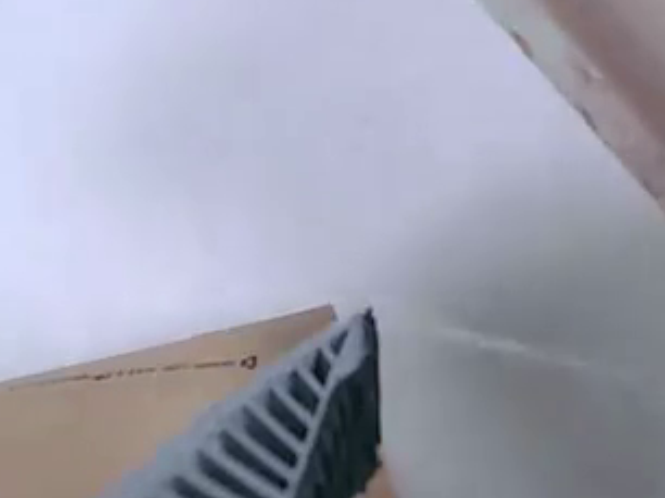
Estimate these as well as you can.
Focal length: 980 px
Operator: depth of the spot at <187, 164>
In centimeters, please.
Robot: 28.8 centimeters
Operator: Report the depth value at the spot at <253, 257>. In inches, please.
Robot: 10.9 inches
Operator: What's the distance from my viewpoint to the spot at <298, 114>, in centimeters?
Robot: 28.5 centimeters
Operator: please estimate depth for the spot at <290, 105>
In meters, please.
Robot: 0.286 meters
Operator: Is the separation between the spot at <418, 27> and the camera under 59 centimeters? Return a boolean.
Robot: True
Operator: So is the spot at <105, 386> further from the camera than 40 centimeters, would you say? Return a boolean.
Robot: False
